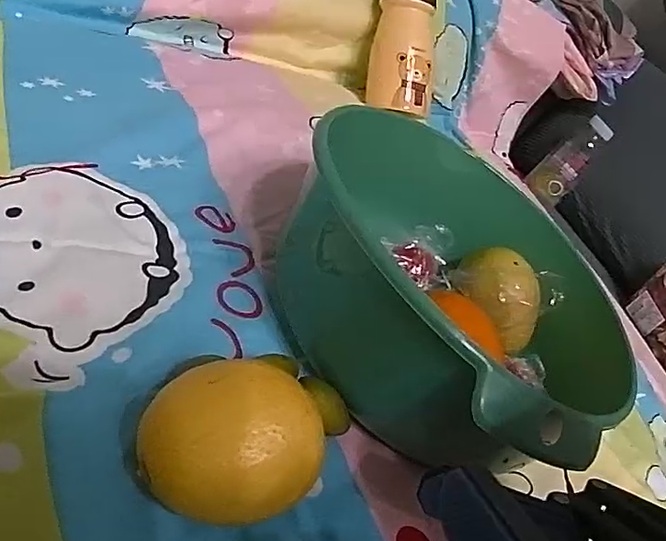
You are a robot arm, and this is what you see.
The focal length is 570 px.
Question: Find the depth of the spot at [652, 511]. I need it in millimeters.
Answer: Approx. 170 mm

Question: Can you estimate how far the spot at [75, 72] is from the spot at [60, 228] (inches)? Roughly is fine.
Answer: Approx. 6 in

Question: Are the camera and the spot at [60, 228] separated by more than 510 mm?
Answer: No

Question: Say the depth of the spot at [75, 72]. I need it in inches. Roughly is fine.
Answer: Approx. 13 in

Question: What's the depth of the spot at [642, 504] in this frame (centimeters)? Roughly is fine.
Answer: Approx. 17 cm

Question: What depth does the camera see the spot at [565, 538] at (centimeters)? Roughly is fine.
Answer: Approx. 16 cm

